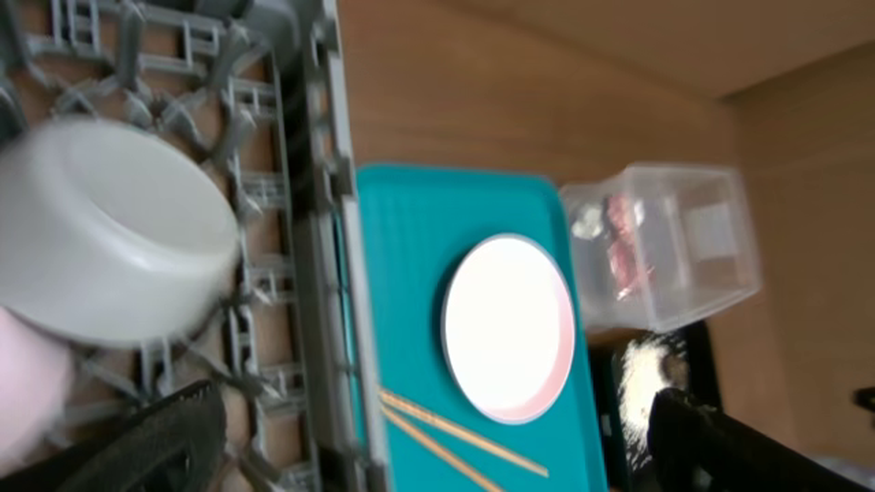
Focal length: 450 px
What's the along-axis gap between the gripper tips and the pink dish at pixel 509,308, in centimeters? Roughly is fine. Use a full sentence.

The along-axis distance from the fingertips to the pink dish at pixel 509,308 works out to 33 centimeters.

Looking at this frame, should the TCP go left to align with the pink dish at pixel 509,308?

no

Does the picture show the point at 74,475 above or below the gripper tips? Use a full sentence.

In the picture, the point at 74,475 is below the gripper tips.

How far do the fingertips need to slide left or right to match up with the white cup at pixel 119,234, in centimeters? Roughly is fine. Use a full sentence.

The side-to-side move that centers the gripper on the white cup at pixel 119,234 is 13 centimeters left.

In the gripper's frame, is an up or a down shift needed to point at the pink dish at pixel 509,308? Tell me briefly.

It's down.

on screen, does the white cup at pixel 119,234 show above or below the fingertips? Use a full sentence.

In the photo, the white cup at pixel 119,234 is above the fingertips.

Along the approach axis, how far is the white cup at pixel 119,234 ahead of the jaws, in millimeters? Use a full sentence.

The approach-axis offset between the TCP and the white cup at pixel 119,234 is 93 millimeters.

